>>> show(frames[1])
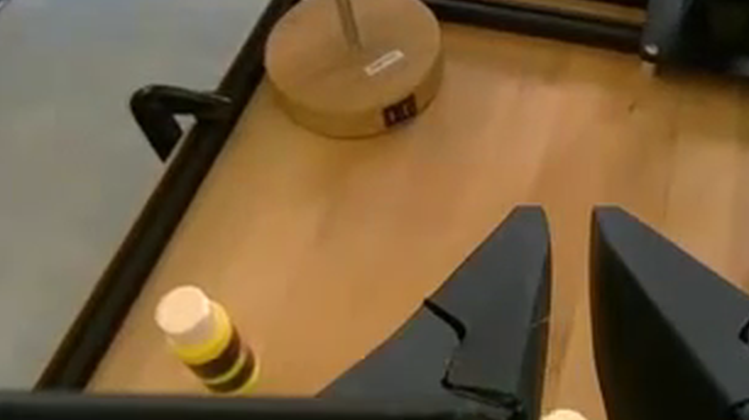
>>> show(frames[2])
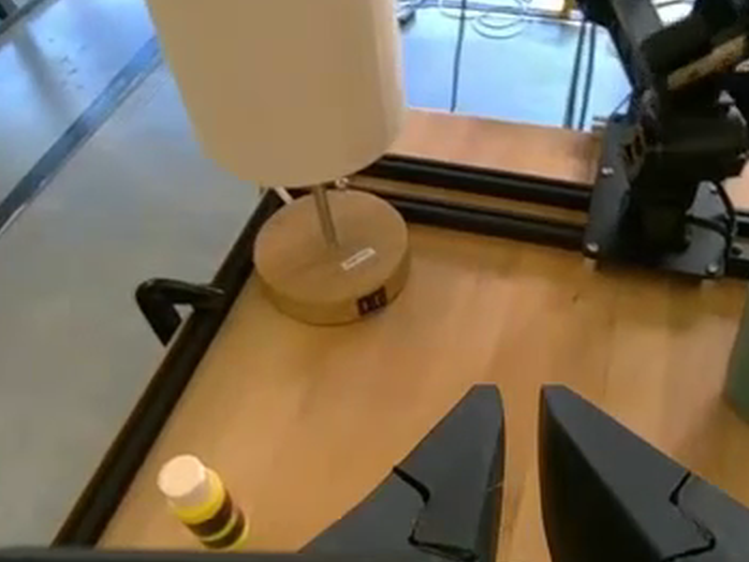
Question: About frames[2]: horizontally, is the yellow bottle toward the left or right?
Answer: Left

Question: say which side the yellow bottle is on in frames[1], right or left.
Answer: Left

